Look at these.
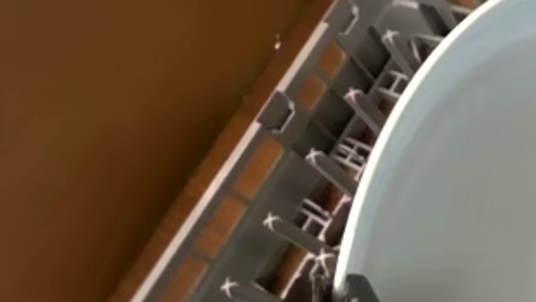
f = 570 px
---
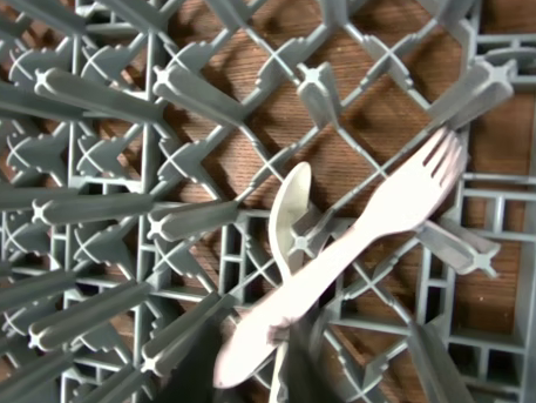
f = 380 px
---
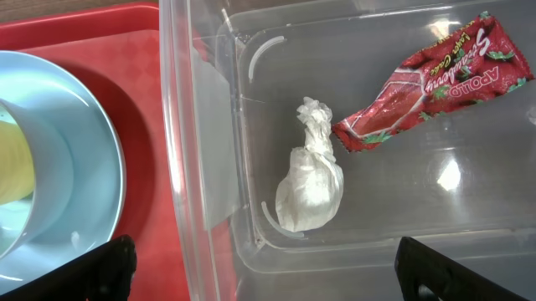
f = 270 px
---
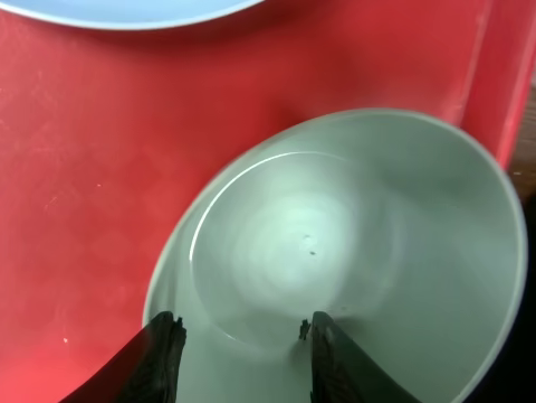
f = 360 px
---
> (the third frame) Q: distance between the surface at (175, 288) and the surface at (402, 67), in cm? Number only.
23.0
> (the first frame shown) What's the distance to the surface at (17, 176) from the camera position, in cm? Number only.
50.5
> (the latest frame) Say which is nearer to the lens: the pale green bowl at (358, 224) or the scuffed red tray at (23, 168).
scuffed red tray
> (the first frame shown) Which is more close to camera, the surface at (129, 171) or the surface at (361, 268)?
surface at (361, 268)
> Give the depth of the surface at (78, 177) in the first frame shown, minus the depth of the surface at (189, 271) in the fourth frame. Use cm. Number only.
40.7
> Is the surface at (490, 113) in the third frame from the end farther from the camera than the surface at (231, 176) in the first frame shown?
No
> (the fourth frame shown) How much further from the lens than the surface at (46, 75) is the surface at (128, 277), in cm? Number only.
2.6
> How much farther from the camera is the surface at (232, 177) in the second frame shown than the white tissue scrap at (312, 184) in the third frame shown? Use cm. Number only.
5.8
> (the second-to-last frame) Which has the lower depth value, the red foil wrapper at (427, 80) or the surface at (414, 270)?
surface at (414, 270)
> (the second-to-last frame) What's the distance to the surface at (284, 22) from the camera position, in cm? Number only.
20.3
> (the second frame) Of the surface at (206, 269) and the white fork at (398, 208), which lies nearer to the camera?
white fork at (398, 208)
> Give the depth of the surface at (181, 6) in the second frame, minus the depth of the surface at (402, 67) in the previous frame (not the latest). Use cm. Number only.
4.0
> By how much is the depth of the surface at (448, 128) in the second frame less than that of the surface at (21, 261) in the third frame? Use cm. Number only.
3.7
